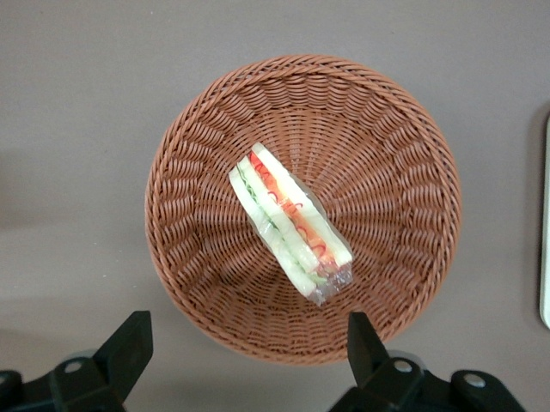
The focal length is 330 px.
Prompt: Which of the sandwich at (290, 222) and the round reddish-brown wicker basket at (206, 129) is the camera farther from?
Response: the round reddish-brown wicker basket

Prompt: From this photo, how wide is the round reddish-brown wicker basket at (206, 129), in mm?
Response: around 287 mm

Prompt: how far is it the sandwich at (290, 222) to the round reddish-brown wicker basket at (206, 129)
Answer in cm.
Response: around 12.7 cm

